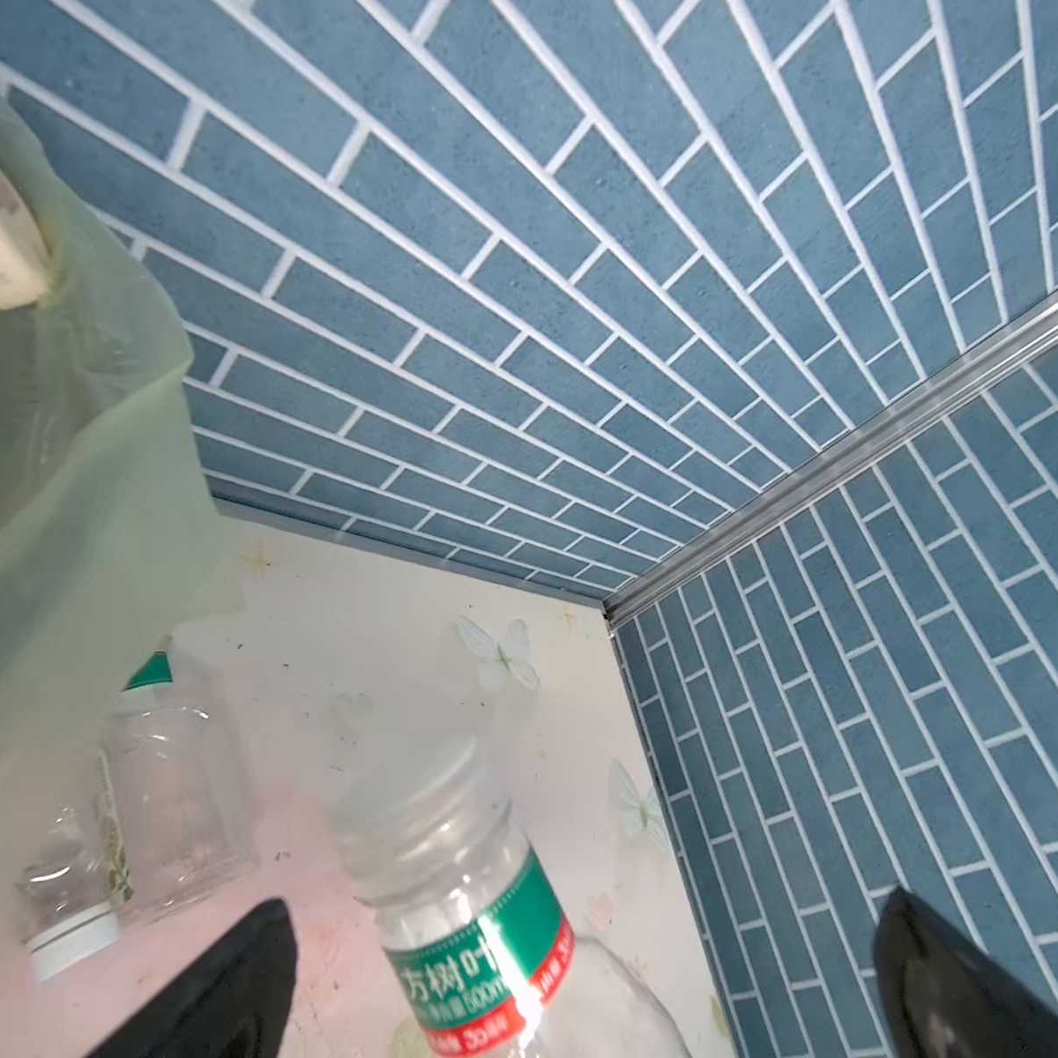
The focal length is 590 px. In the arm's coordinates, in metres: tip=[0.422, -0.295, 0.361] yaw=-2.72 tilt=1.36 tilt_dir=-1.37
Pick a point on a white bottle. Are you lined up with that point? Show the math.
White bottle: pixel (513, 989)
Spot straight below the gripper: below the picture
Gap right in the picture ≈ 0.028 m
Gap up in the picture ≈ 0.003 m
Picture right, in the arm's axes = (cos(yaw), sin(yaw)) = (cos(-2.72), sin(-2.72)) = (-0.912, -0.409)
Picture up, in the arm's axes = (-sin(yaw), cos(yaw)) = (0.409, -0.912)
Move = gap right * picture right + gap up * picture up = 0.028 * (-0.912, -0.409) + 0.003 * (0.409, -0.912) = (-0.024, -0.014) m
New position = tip + move = (0.422, -0.295) + (-0.024, -0.014) = (0.398, -0.309) m
Distance to move = sqrt((-0.024)^2 + (-0.014)^2) = 0.028 m
Lined up (within 0.02 m)? 0.028 >= 0.02, so no
